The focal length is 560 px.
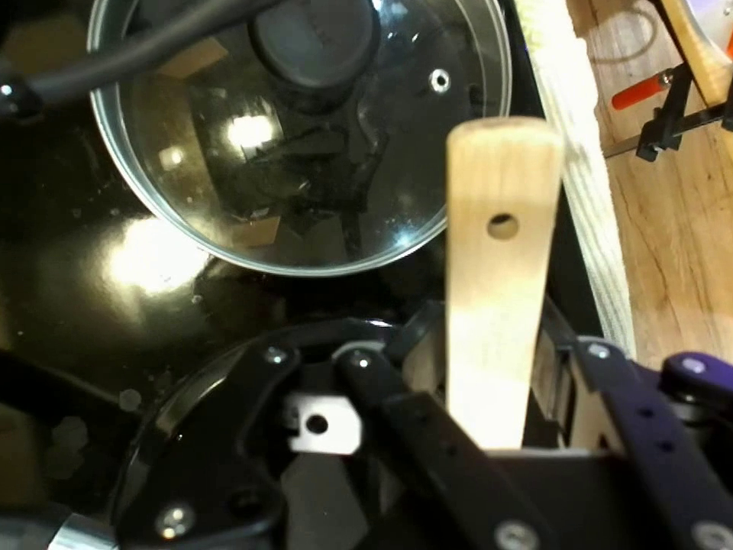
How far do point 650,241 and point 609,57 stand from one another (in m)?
0.454

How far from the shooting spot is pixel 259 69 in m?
0.254

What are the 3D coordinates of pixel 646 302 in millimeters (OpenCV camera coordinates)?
(681, 66, 1345)

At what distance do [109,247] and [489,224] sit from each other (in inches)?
9.20

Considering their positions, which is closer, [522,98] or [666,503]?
[666,503]

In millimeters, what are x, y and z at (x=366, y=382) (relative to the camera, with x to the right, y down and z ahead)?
(0, 21, 109)

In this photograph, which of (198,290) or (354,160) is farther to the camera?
(198,290)

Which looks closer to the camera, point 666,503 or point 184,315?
point 666,503

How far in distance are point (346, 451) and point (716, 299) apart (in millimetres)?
1548

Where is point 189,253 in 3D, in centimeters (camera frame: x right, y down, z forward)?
(-9.5, -1.1, 30.3)

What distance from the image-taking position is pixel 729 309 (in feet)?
4.500

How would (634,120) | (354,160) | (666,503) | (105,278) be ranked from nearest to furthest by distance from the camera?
(666,503) < (354,160) < (105,278) < (634,120)

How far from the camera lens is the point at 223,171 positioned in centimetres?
26.6

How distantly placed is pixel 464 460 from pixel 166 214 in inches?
8.74

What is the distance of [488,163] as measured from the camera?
0.124 m

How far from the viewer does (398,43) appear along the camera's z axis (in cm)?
27.0

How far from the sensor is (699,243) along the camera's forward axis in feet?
4.494

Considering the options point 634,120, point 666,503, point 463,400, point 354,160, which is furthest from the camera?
point 634,120

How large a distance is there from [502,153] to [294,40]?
136mm

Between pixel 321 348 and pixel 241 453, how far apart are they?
0.141ft

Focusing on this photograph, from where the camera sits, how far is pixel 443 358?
15.8 cm

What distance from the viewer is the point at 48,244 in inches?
11.64

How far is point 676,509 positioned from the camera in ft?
0.240
